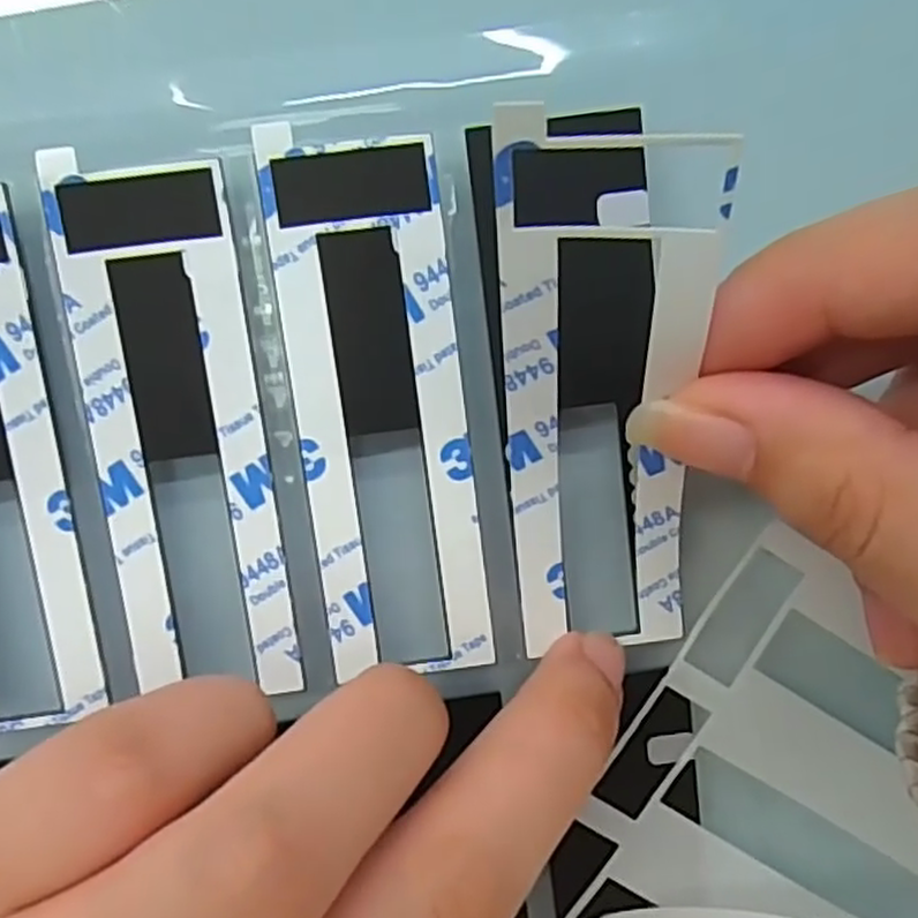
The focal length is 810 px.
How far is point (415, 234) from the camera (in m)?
0.129
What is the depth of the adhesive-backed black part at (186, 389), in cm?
12.8
